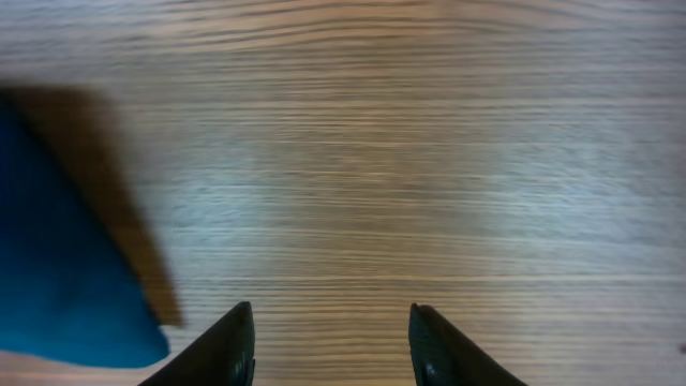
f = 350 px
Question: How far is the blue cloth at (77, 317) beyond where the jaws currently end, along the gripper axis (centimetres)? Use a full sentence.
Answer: Only counting the approach direction, the blue cloth at (77, 317) is forward of the fingertip plane by 6.0 centimetres.

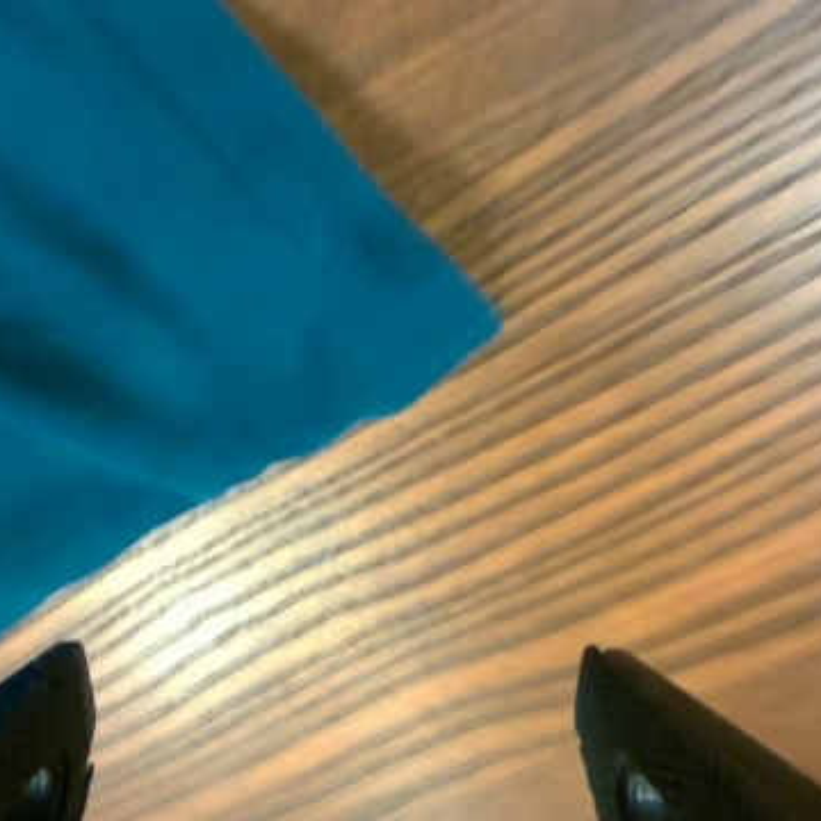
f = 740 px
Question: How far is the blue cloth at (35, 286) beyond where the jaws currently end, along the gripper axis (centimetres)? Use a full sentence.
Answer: Only counting the approach direction, the blue cloth at (35, 286) is forward of the fingertip plane by 6.5 centimetres.

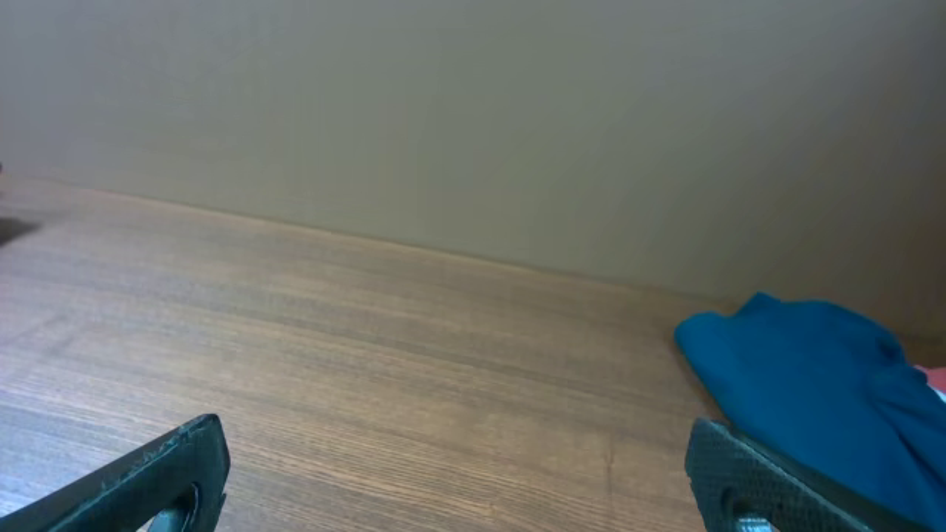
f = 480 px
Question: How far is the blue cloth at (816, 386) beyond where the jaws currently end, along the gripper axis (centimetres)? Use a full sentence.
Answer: Only counting the approach direction, the blue cloth at (816, 386) is forward of the fingertip plane by 25.8 centimetres.

